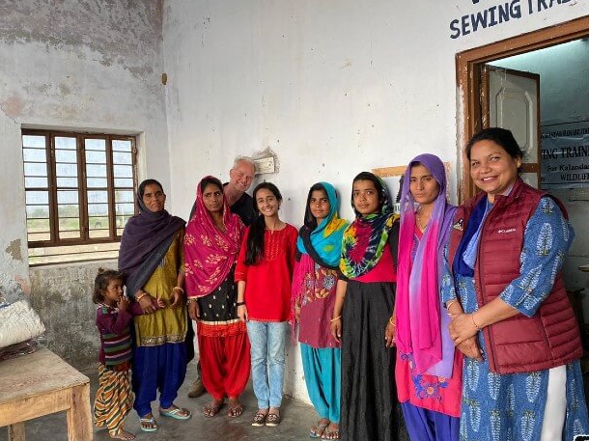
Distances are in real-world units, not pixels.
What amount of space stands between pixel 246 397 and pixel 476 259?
2.37 meters

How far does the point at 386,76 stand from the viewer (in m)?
2.78

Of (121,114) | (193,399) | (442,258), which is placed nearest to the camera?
(442,258)

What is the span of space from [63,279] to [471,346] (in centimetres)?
365

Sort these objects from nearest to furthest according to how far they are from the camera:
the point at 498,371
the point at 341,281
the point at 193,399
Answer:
the point at 498,371
the point at 341,281
the point at 193,399

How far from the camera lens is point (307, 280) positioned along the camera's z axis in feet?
9.47

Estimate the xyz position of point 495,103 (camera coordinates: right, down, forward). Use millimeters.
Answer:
(983, -570, 2494)

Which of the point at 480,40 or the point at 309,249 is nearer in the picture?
the point at 480,40

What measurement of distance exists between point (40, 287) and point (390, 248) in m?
3.18

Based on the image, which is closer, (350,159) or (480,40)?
(480,40)

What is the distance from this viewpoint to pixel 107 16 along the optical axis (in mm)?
4594

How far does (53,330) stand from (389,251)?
3208mm

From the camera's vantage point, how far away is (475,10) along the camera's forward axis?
91.5 inches

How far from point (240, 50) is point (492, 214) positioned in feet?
8.77

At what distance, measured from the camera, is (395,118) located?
2.74 meters

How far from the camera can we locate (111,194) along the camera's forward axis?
4773 millimetres

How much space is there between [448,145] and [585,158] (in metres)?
3.08

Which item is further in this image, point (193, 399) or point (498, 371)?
point (193, 399)

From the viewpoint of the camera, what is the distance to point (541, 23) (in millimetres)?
2093

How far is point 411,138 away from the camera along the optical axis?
2659mm

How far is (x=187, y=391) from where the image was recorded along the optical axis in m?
3.76

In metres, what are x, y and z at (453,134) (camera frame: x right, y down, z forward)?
(0.76, -0.41, 2.45)

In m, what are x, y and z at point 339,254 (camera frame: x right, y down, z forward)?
(0.24, 0.18, 2.74)
